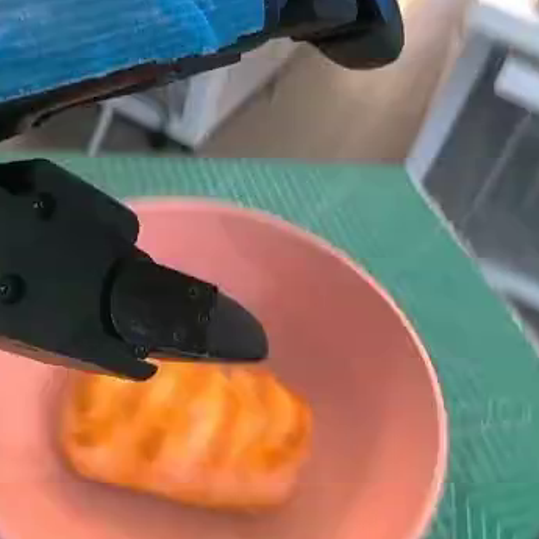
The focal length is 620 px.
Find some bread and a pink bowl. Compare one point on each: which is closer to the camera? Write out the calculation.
Bread: pixel (210, 435), depth ≈ 25.6 cm
Pink bowl: pixel (349, 352), depth ≈ 31.7 cm
Compare the depths: 25.6 < 31.7
Answer: bread
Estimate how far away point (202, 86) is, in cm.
143.1
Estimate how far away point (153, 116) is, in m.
1.512
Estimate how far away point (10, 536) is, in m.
0.181
